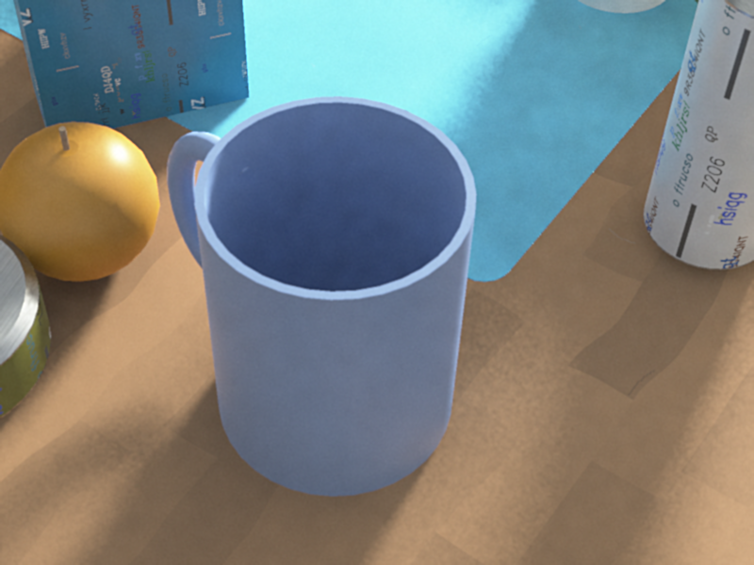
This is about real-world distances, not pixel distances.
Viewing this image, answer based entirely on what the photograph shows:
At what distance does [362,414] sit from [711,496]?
136mm

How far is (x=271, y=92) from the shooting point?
603mm

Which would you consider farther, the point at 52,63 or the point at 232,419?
the point at 52,63

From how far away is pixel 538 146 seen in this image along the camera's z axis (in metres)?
0.585

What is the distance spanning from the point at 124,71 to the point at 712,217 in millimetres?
253

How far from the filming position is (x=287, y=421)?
436mm

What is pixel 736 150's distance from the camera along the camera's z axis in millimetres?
485

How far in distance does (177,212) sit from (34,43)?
0.364 feet

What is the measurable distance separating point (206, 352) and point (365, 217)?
8.5 cm

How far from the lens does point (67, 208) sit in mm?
486

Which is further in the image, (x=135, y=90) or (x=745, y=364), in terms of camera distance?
(x=135, y=90)

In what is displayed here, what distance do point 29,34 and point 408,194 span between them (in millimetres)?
182

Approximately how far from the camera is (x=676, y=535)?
0.461m

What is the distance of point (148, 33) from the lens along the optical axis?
0.553 meters

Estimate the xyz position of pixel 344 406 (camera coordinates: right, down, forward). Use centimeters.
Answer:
(-1.1, 4.0, 42.5)

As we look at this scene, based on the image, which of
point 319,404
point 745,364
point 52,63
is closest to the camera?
point 319,404

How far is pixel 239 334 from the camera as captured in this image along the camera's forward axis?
41.4 cm

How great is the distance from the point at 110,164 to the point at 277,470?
0.133 m

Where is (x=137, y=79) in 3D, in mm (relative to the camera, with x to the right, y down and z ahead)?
(-104, -88, 569)

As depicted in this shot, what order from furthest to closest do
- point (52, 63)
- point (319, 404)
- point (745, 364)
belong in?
1. point (52, 63)
2. point (745, 364)
3. point (319, 404)

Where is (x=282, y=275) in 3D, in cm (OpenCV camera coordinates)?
(-3.6, -0.3, 49.7)

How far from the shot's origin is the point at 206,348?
20.02 inches
